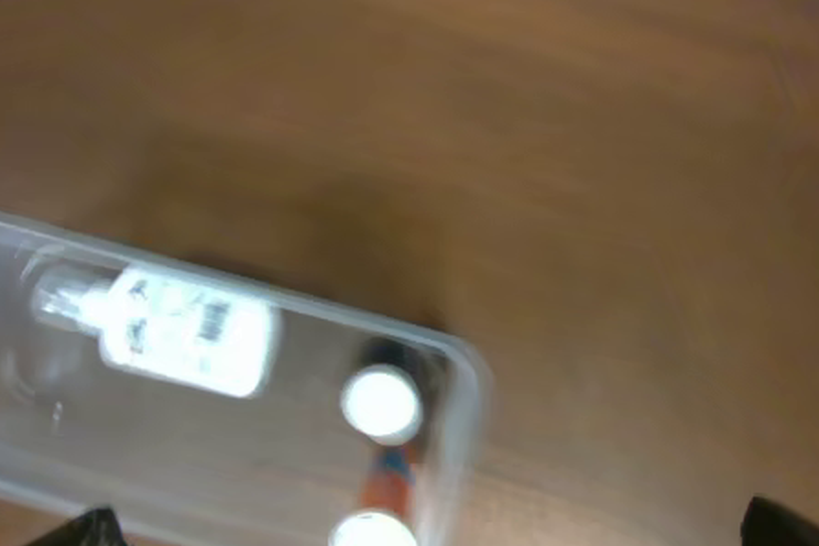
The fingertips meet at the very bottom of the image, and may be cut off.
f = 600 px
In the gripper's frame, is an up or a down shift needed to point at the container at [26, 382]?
down

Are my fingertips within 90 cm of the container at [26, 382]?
yes

